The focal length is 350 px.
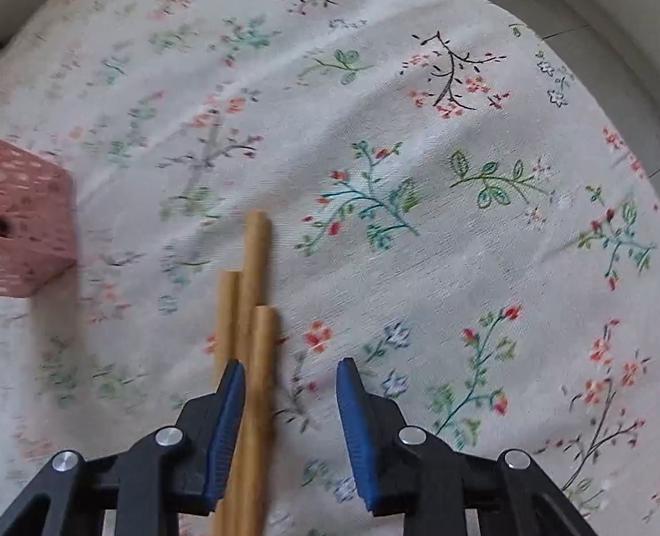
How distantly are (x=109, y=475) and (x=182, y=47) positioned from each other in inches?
8.77

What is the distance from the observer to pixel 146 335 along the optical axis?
5.78 inches

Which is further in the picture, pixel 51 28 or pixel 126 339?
pixel 51 28

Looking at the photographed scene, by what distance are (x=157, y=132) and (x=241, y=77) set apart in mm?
55

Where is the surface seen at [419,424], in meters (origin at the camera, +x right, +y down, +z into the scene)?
(0.034, 0.056, 0.117)

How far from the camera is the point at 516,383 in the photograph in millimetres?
111

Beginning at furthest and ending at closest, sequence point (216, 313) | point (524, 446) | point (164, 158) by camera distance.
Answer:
point (164, 158) → point (216, 313) → point (524, 446)

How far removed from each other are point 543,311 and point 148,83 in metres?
0.237

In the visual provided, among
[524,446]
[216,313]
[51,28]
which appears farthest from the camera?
[51,28]

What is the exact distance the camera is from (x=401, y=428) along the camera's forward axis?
0.080m

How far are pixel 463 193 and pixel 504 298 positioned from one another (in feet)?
0.138

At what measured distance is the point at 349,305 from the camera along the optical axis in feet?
0.424

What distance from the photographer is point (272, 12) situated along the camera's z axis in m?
0.164

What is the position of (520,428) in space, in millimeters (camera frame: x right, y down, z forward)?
(72, 58, 107)

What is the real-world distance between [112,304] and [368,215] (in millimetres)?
132

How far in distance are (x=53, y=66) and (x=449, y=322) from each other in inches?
14.75

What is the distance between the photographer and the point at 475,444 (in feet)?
0.361

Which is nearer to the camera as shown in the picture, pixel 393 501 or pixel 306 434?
pixel 393 501

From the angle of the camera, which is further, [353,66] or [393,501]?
[353,66]

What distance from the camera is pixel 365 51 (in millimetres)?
145

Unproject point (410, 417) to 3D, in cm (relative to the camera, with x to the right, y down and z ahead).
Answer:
(3.0, 5.4, 11.8)

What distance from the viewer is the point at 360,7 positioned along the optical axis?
0.152m

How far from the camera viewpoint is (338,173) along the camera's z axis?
0.139m
